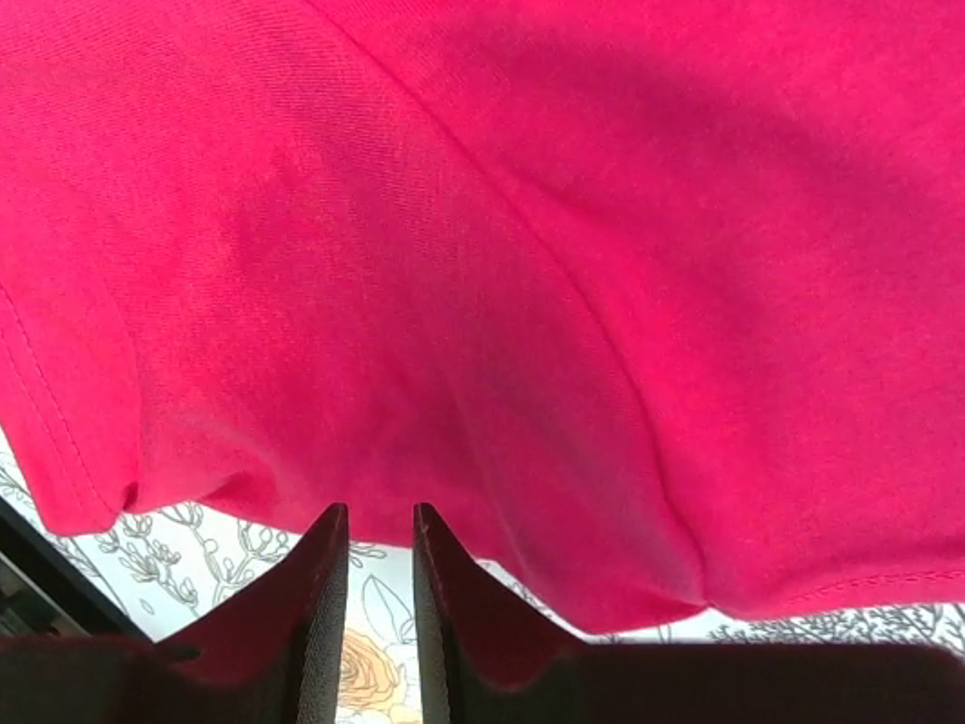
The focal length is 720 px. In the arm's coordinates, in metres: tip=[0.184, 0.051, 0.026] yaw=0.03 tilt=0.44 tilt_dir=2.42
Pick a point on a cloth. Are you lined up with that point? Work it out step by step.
Cloth: at (584, 269)
Going straight down, the gripper lands at: (397, 484)
Offset right in the picture ≈ 0.034 m
Offset up in the picture ≈ 0.056 m
Picture right, in the arm's axes = (cos(yaw), sin(yaw)) = (cos(0.03), sin(0.03)) = (1.000, 0.030)
Picture up, in the arm's axes = (-sin(yaw), cos(yaw)) = (-0.030, 1.000)
Move = offset right × picture right + offset up × picture up = 0.034 × (1.000, 0.030) + 0.056 × (-0.030, 1.000) = (0.032, 0.057) m
Goal = tip + move = (0.184, 0.051) + (0.032, 0.057) = (0.216, 0.108) m
Distance to move = √(0.032² + 0.057²) = 0.065 m
Lined up (within 0.02 m)? 0.065 ≥ 0.02, so no
